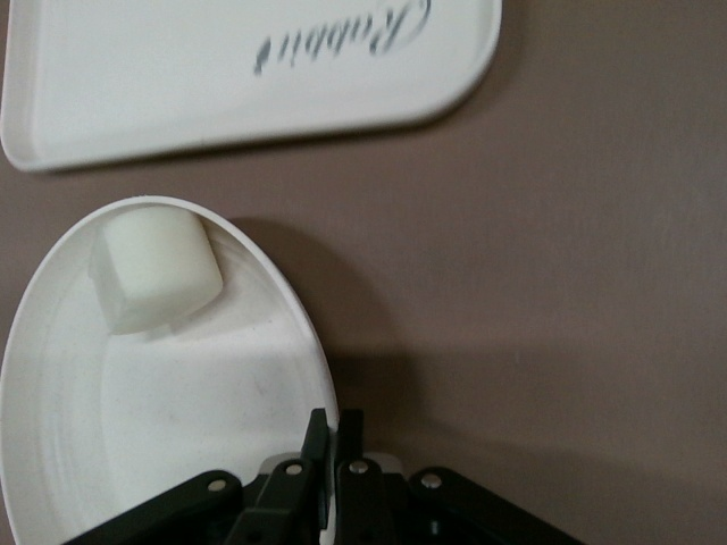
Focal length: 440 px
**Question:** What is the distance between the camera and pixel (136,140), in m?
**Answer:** 0.232 meters

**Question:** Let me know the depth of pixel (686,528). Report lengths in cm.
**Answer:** 13.1 centimeters

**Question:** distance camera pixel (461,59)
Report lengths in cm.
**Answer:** 16.4 centimeters

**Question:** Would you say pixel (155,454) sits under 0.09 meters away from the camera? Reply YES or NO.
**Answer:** NO

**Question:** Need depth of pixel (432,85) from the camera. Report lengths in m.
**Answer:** 0.168 meters

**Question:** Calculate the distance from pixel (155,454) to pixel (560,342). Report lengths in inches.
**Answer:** 7.1 inches

